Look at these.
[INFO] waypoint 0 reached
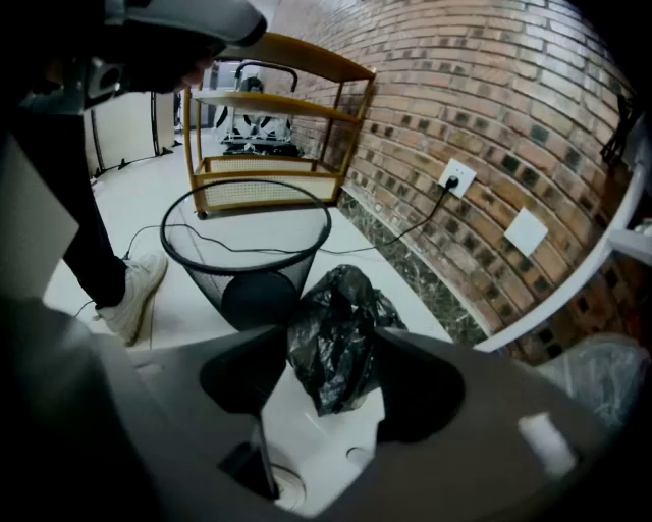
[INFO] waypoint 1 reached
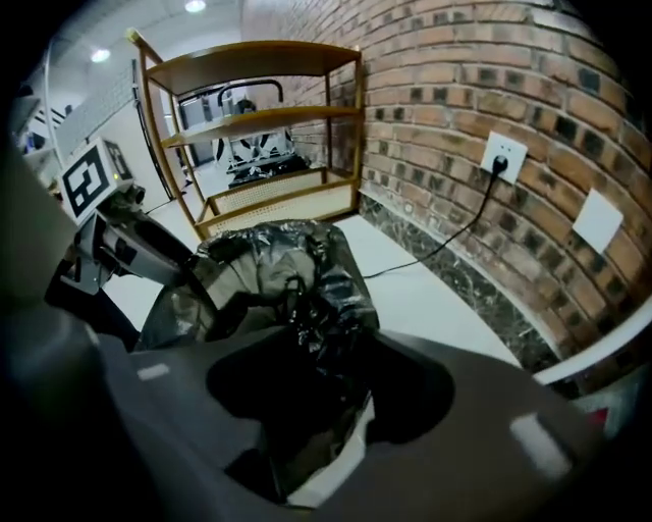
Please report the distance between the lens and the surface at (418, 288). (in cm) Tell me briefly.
42.8 cm, roughly.
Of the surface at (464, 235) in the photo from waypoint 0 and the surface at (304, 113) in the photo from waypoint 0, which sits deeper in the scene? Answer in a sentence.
I think the surface at (304, 113) in the photo from waypoint 0.
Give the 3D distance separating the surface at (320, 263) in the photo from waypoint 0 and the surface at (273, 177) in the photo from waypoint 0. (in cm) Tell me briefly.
Roughly 38.5 cm.
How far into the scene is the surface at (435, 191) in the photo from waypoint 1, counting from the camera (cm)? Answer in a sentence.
I'd say 37.3 cm.
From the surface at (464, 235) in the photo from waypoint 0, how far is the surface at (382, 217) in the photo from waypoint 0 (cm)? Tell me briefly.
About 32.0 cm.
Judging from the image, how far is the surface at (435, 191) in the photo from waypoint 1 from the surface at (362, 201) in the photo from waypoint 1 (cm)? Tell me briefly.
About 35.0 cm apart.
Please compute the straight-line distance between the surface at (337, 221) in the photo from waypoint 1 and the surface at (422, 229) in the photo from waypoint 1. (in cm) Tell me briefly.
Looks like 37.4 cm.
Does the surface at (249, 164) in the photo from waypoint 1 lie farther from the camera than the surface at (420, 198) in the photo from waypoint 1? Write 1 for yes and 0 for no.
1
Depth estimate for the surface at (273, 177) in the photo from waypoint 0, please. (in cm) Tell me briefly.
About 55.5 cm.
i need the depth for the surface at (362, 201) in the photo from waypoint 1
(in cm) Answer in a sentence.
It's about 68.3 cm away.
